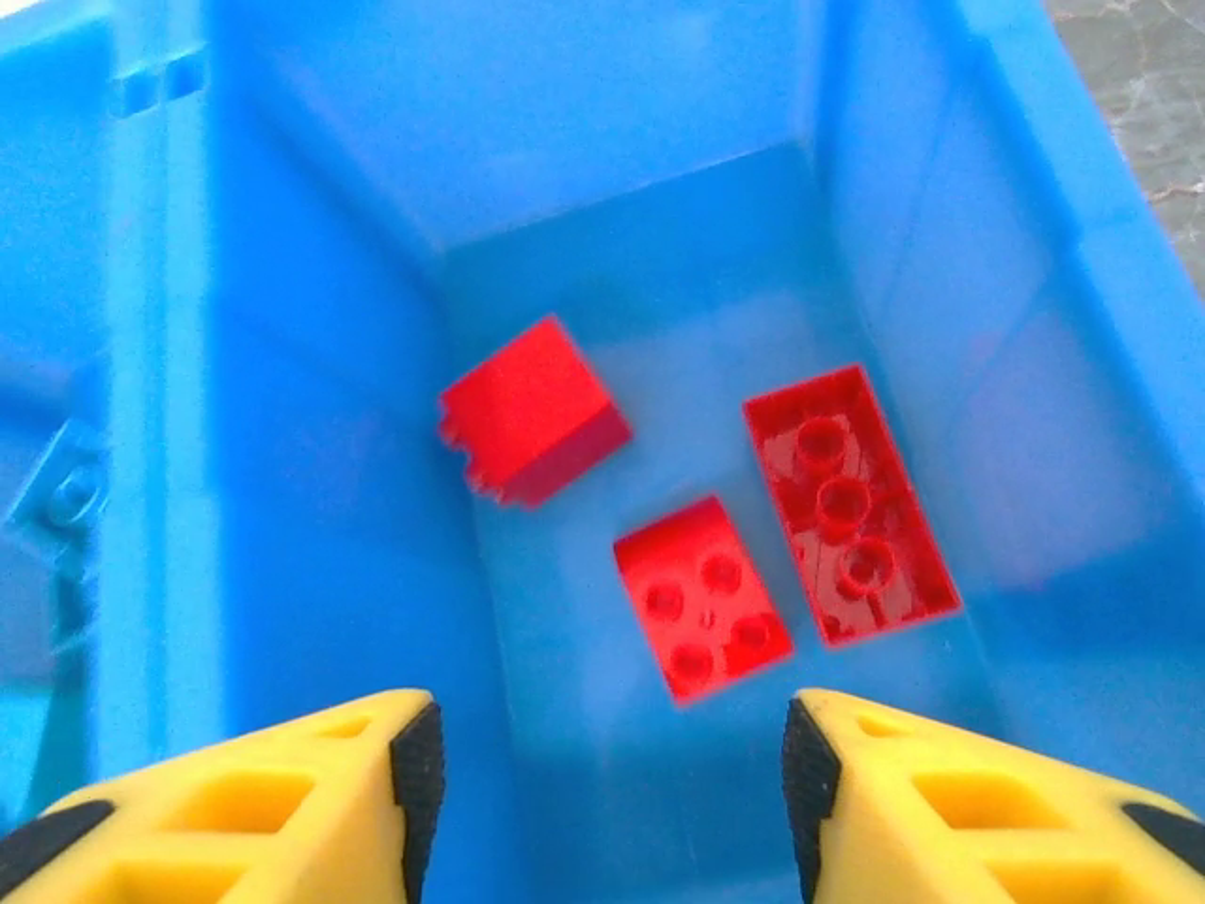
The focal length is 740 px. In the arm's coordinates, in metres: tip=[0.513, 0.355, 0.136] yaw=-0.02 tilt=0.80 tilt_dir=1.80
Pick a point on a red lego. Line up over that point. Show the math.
Red lego: pixel (533, 419)
Spot straight below the gripper: (704, 704)
Offset right in the image: about -0.039 m
Offset up in the image: about 0.071 m
Image right, in the arm's axes = (cos(yaw), sin(yaw)) = (cos(-0.02), sin(-0.02)) = (1.000, -0.020)
Image up, in the arm's axes = (-sin(yaw), cos(yaw)) = (0.020, 1.000)
Move = offset right * image right + offset up * image up = -0.039 * (1.000, -0.020) + 0.071 * (0.020, 1.000) = (-0.038, 0.072) m
New position = tip + move = (0.513, 0.355) + (-0.038, 0.072) = (0.475, 0.427) m
Distance to move = sqrt((-0.038)^2 + 0.072^2) = 0.081 m
Lined up before the move (within 0.02 m)? 0.081 >= 0.02, so no
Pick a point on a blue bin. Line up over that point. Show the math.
Blue bin: pixel (287, 211)
Spot straight below the gripper: (704, 704)
Offset right in the image: about -0.077 m
Offset up in the image: about 0.102 m
Image right, in the arm's axes = (cos(yaw), sin(yaw)) = (cos(-0.02), sin(-0.02)) = (1.000, -0.020)
Image up, in the arm's axes = (-sin(yaw), cos(yaw)) = (0.020, 1.000)
Move = offset right * image right + offset up * image up = -0.077 * (1.000, -0.020) + 0.102 * (0.020, 1.000) = (-0.075, 0.104) m
New position = tip + move = (0.513, 0.355) + (-0.075, 0.104) = (0.438, 0.459) m
Distance to move = sqrt((-0.075)^2 + 0.104^2) = 0.128 m
Lined up before the move (within 0.02 m)? 0.128 >= 0.02, so no
